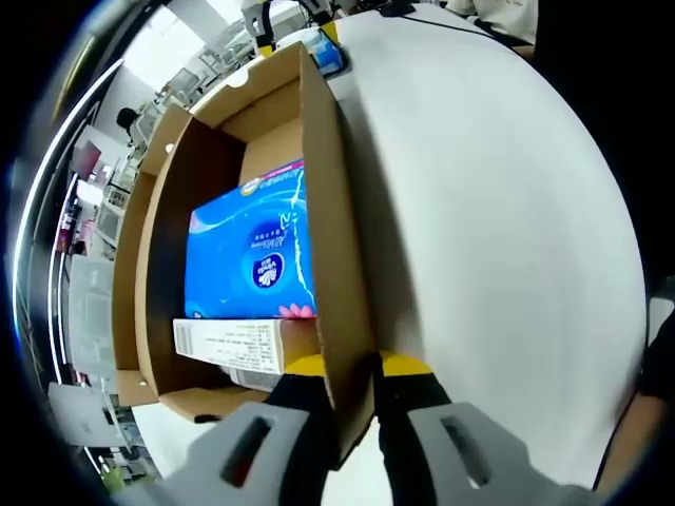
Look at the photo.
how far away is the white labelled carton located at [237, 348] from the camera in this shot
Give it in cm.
I'd say 10.6 centimetres.
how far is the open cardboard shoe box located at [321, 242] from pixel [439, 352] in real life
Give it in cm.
They're about 10.9 centimetres apart.
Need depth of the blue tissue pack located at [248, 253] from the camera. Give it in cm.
12.2 centimetres or so.
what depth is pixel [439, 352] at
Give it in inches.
Depth: 5.2 inches.
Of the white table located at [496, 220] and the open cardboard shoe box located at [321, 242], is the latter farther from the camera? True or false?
False
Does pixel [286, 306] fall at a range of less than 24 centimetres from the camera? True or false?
True
